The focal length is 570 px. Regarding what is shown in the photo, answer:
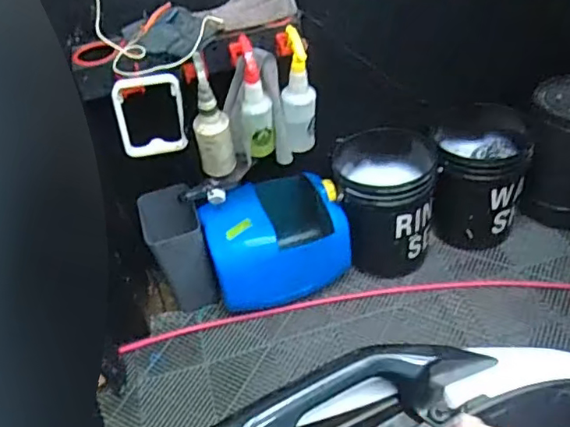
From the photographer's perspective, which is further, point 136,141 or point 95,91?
point 136,141

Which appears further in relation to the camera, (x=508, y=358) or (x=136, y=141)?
(x=136, y=141)

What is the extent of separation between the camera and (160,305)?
171.7 cm

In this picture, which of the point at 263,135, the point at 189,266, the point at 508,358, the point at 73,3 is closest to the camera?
the point at 508,358

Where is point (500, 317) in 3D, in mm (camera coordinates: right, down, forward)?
(606, 292, 1605)

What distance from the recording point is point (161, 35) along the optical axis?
4.243 feet

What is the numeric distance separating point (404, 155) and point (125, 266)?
2.942 feet

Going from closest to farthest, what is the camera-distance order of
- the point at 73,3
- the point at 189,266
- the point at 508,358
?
1. the point at 508,358
2. the point at 73,3
3. the point at 189,266

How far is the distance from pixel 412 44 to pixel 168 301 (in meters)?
1.052

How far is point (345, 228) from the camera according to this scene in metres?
1.606

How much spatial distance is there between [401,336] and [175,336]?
64.6 cm

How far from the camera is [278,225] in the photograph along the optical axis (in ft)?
5.577

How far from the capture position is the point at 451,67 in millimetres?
1710

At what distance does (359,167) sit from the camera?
1771 mm

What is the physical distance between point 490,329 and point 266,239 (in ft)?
2.196

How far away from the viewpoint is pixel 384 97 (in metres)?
1.707

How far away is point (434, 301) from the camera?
1671 millimetres

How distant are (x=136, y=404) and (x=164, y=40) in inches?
36.69

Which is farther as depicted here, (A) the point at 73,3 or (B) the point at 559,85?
(B) the point at 559,85

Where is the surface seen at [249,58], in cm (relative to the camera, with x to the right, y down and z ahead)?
(-7.8, -34.3, 125.9)

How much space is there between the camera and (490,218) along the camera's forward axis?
5.524ft

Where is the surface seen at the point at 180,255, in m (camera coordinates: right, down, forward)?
(-0.289, 0.118, 1.577)

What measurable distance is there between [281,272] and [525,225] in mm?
801
